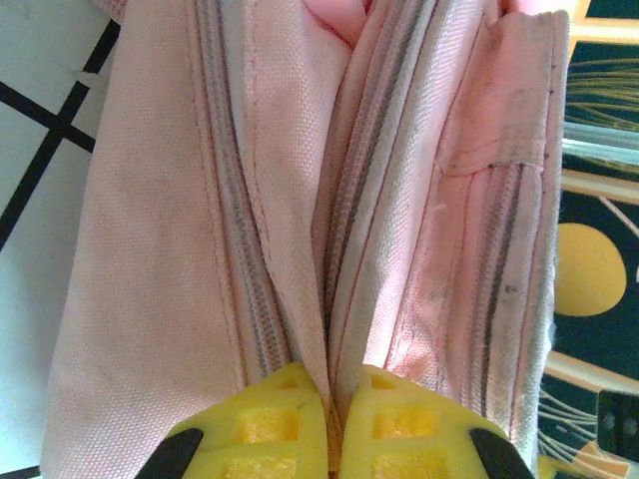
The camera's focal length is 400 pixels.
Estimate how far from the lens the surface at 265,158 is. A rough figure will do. ~0.09 meters
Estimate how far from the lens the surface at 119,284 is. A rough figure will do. ~0.10 meters
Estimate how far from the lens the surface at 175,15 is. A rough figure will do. ~0.10 meters
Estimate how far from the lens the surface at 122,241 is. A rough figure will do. ~0.10 meters
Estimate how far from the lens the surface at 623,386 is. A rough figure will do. ~0.66 meters
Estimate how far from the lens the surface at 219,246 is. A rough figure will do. ~0.10 meters
